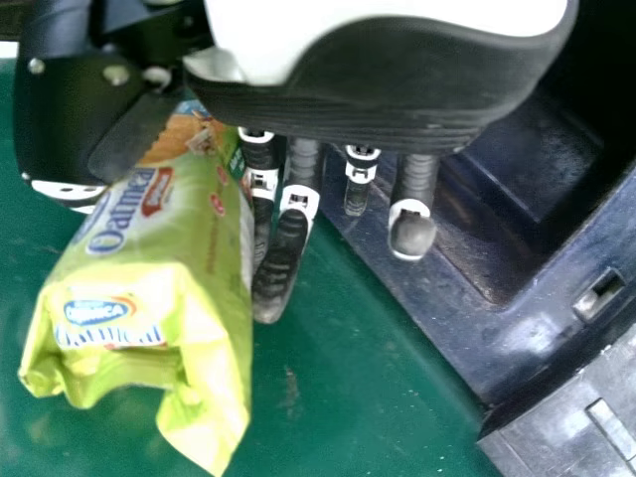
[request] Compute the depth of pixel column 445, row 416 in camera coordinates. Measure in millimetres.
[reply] 167 millimetres
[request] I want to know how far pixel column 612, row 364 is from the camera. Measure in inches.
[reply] 4.2 inches
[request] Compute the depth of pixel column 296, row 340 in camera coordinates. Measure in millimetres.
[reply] 156 millimetres
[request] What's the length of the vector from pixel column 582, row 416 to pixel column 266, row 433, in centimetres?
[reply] 12.7 centimetres
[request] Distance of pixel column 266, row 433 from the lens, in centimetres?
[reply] 11.0 centimetres
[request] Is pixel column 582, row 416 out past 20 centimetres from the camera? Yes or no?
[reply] no
